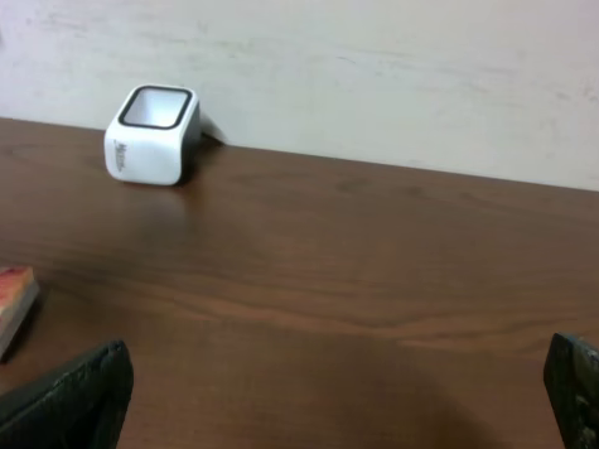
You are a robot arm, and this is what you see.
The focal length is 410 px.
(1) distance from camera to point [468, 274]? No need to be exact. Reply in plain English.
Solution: I'd estimate 39 cm.
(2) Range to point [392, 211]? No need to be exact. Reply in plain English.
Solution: Point [392, 211] sits about 48 cm away.
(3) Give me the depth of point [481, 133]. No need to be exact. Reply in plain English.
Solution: Estimated at 55 cm.
